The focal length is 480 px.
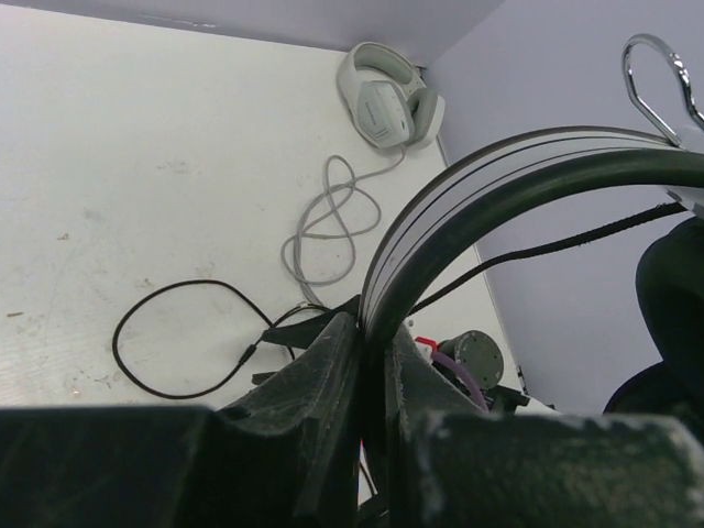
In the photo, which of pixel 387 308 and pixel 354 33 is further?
pixel 354 33

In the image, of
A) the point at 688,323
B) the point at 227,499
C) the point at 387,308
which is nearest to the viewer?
the point at 227,499

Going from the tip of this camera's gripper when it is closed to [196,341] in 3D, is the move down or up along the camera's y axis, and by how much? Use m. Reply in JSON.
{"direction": "down", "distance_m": 0.074}

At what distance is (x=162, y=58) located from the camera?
659mm

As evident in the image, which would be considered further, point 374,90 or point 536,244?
point 536,244

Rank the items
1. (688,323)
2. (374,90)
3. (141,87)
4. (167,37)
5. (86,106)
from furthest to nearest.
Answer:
(374,90), (167,37), (141,87), (86,106), (688,323)

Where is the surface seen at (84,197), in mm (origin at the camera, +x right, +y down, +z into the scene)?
(-301, -75, 559)

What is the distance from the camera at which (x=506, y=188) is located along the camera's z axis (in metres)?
0.100

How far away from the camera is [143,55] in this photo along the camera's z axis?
646mm

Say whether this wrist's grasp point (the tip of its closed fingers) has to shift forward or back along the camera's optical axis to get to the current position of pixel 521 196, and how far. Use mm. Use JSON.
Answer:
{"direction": "back", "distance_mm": 50}

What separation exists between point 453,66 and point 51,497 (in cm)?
104.0

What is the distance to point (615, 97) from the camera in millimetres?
722

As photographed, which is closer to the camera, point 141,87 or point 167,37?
point 141,87

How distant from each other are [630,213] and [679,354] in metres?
0.668

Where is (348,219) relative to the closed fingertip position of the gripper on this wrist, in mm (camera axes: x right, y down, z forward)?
(-11, -89, 608)

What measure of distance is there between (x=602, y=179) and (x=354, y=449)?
7.8 cm

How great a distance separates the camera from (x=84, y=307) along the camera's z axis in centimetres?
52.8

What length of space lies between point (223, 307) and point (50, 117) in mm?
289

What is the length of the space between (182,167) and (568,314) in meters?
0.681

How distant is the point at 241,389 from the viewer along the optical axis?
593 millimetres

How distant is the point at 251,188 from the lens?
0.680 meters

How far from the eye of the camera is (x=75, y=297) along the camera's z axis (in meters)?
0.526

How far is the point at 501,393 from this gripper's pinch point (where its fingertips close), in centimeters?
34.1

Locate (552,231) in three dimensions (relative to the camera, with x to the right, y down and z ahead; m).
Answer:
(0.366, -0.059, 0.839)

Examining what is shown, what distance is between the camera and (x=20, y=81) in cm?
55.7

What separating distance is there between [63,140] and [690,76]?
821mm

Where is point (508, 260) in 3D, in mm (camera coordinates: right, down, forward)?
(306, -8, 905)
